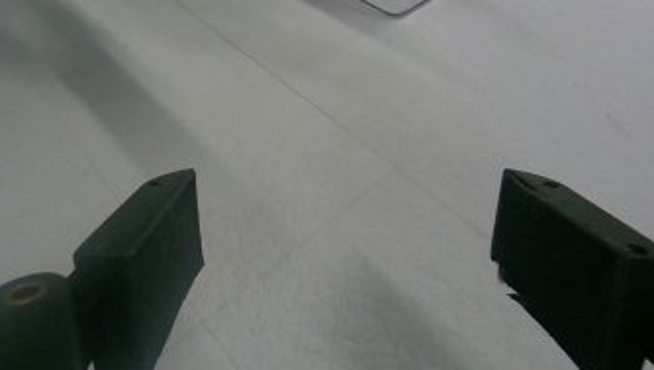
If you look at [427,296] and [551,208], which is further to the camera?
[427,296]

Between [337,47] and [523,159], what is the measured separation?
0.106 meters

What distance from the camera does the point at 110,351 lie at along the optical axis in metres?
0.068

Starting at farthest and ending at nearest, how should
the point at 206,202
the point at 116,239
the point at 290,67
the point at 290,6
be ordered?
the point at 290,6, the point at 290,67, the point at 206,202, the point at 116,239

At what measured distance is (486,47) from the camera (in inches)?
8.59

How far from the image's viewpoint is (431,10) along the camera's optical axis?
23.8cm

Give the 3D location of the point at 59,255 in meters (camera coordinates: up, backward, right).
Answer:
(-0.026, -0.154, -0.099)

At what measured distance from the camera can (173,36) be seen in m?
0.229

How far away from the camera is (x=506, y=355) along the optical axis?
134 mm

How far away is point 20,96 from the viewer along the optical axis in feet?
0.666

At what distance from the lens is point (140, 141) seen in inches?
7.30

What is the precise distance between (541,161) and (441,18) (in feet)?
0.337

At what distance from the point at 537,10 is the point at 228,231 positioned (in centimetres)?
20.6

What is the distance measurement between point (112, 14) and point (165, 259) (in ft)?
0.733

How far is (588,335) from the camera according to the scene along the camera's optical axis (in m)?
0.074

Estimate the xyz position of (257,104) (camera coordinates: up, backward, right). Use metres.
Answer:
(0.038, -0.197, -0.033)

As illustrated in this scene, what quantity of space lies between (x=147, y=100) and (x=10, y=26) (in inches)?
4.68

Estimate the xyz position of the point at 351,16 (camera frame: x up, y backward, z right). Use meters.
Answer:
(0.094, -0.236, 0.013)

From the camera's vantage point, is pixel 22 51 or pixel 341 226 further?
pixel 22 51

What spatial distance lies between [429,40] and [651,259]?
0.587 feet

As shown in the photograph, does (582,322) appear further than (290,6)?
No

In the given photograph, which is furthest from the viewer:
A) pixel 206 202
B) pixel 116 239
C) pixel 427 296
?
pixel 206 202

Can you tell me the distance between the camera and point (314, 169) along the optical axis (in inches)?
6.90
